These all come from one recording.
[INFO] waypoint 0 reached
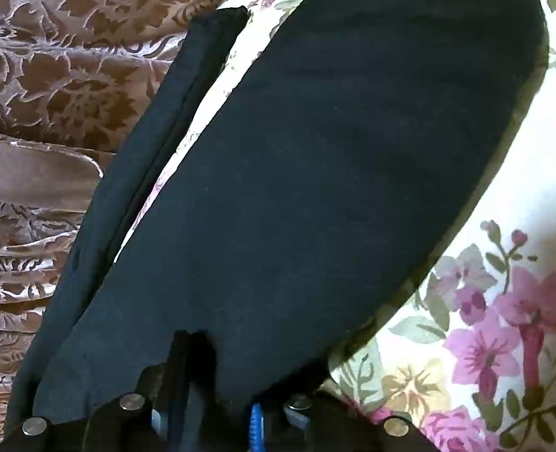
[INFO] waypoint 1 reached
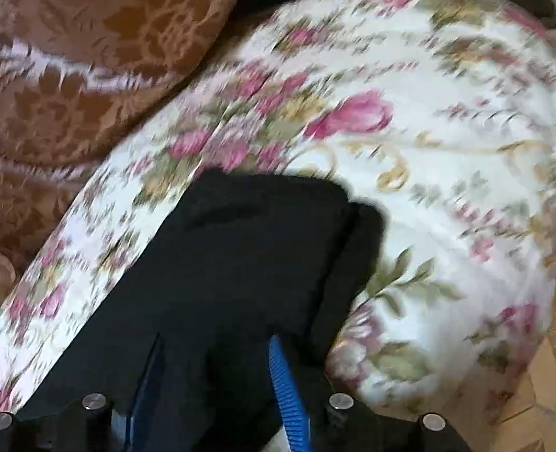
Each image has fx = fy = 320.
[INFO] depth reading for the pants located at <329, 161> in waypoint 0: 10.2cm.
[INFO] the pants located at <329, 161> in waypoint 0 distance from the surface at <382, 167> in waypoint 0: 2.0cm.
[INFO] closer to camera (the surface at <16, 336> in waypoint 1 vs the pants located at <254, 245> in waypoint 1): The pants located at <254, 245> in waypoint 1.
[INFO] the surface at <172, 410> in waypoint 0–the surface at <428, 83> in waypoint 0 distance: 11.9cm.
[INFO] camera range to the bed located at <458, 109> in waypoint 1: 17.0cm.
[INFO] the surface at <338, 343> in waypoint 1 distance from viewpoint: 12.3cm.
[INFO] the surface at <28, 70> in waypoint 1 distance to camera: 33.3cm.
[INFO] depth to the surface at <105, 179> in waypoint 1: 44.1cm.
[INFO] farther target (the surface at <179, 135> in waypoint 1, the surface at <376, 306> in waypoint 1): The surface at <179, 135> in waypoint 1.
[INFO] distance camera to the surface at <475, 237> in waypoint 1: 12.6cm.
